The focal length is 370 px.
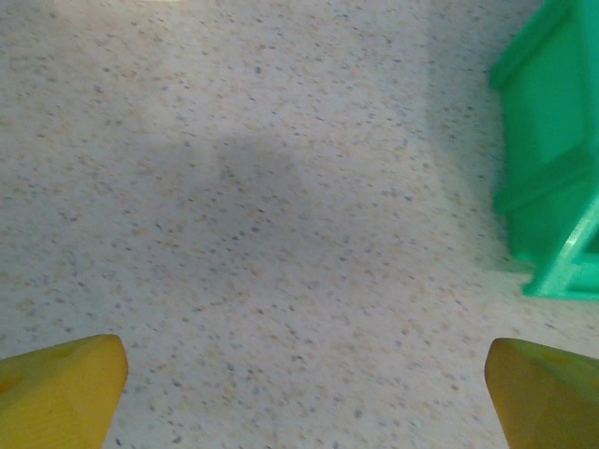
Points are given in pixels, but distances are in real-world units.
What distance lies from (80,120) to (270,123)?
0.388 ft

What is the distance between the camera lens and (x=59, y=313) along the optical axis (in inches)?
7.58

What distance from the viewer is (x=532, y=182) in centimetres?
18.5

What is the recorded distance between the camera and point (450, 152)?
23.2cm

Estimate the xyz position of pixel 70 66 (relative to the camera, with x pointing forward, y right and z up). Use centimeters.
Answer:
(23.6, -15.0, 10.3)

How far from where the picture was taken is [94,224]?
207 millimetres

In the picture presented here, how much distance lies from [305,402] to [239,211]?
0.360 feet

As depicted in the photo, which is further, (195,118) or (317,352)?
(195,118)

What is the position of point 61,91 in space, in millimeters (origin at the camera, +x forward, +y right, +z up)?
(230, -152, 85)

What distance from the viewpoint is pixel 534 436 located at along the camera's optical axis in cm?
7.4

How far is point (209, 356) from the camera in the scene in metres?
0.191

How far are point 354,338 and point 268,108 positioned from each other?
0.150 meters

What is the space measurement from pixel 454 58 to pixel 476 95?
3.2 centimetres

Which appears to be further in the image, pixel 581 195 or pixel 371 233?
pixel 371 233

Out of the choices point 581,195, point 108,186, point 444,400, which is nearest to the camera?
point 581,195

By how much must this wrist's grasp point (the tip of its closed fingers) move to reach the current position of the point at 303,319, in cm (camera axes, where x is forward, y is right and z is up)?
(10.5, 0.1, -1.8)

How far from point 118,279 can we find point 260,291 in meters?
0.079

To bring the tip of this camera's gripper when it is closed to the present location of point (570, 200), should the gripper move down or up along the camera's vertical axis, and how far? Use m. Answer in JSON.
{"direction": "up", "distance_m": 0.045}

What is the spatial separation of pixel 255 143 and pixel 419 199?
10.6cm

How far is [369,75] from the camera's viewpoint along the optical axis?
24.6cm

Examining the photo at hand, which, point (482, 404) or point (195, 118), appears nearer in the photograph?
point (482, 404)

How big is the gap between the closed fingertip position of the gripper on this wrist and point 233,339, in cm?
11.0

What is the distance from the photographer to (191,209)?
21.3cm

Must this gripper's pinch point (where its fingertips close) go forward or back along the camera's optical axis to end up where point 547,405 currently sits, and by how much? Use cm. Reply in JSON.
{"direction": "back", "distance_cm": 2.3}

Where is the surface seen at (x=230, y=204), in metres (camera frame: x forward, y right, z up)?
(0.215, -0.040, 0.012)

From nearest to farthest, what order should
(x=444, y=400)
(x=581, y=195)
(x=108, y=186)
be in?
(x=581, y=195), (x=444, y=400), (x=108, y=186)

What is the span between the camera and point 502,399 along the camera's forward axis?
86 millimetres
